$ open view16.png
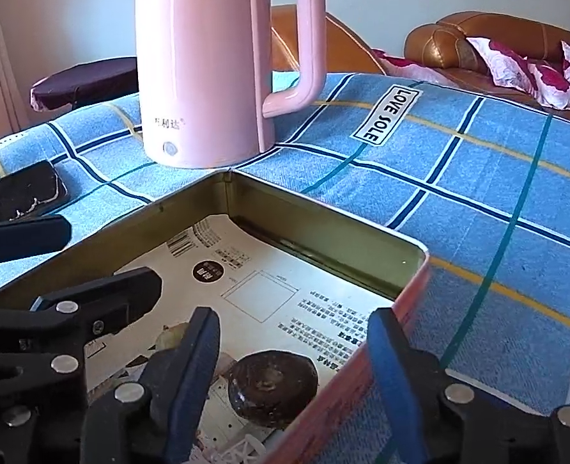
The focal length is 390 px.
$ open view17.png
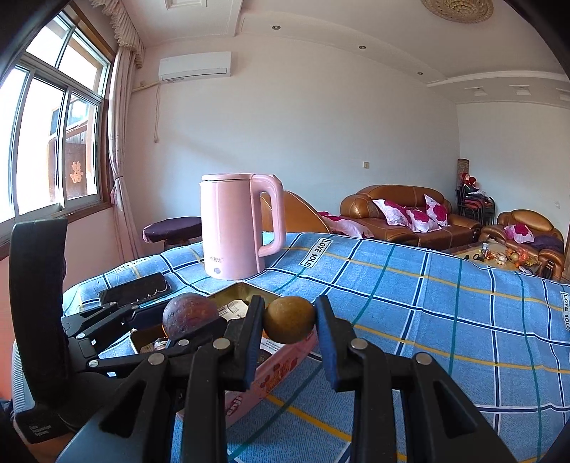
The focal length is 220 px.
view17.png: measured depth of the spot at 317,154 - 2411 mm
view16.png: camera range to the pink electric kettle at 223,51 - 311 mm
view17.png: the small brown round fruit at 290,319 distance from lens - 105 mm
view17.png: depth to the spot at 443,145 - 2933 mm
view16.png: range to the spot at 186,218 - 250 mm
